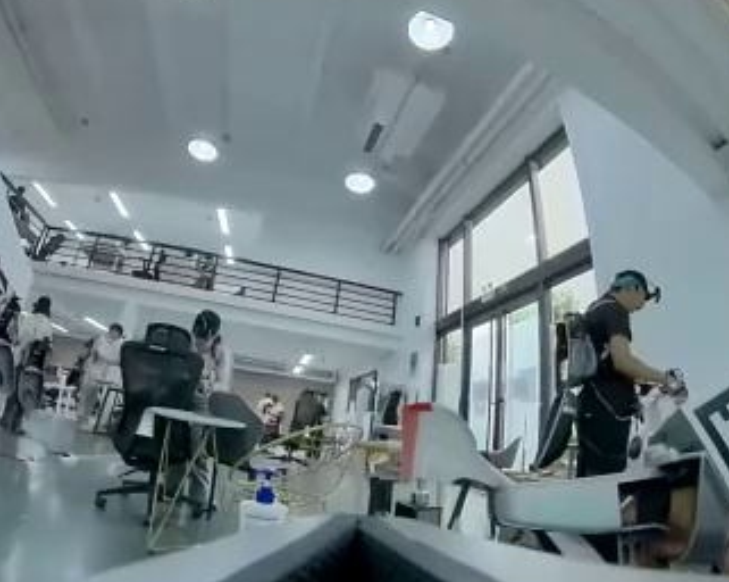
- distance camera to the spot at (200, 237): 316.8 in
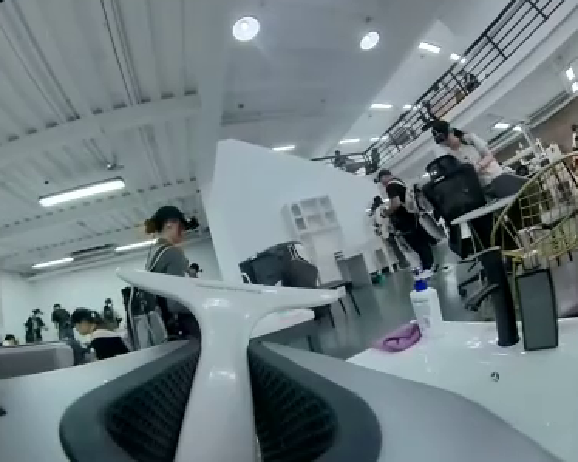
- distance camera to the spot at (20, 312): 113.9 in
